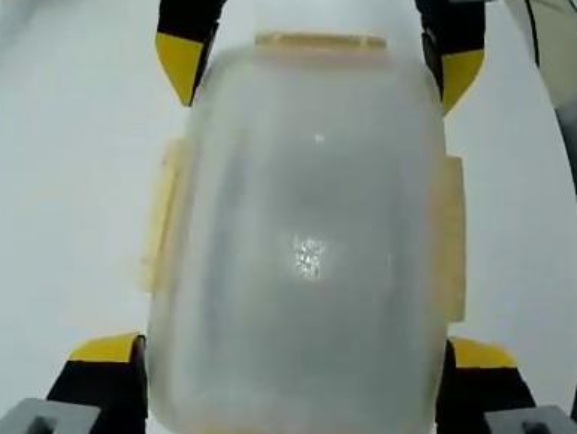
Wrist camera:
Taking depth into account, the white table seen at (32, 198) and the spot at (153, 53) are 17 centimetres apart.
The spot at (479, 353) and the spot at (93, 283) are 22 centimetres apart.
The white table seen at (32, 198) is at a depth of 21 centimetres.
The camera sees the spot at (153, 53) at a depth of 23 centimetres.
